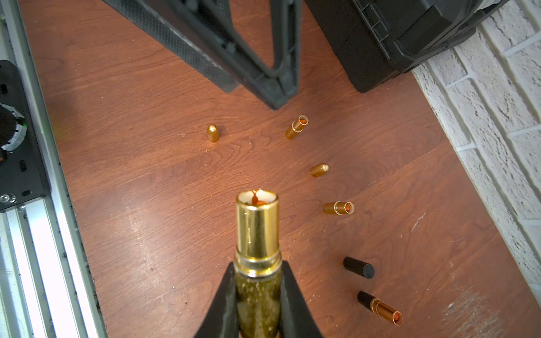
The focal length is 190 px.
1. Relative to the point at (301, 240), how far back does the point at (383, 109) sit? [millimetres] Roughly is fine.
95 mm
2. Distance of the point at (195, 227) from the lens? [millimetres] Roughly is fine.
284 mm
3. Estimate the distance that separates the point at (301, 240) and the point at (247, 154). [millimetres] Roughly is fine.
161 mm
4. Depth estimate for the point at (247, 154), please. [millimetres] Roughly is fine.
323 mm
5. How much farther away does the point at (468, 288) sit than the point at (287, 310)? [millimetres] Roughly is fine.
300 mm
6. Please report the distance between the lens and the point at (188, 146). [millimetres] Roughly is fine.
305 mm
7. how far between the point at (468, 288) and the point at (287, 310)
[millimetres] Roughly is fine.
523 mm
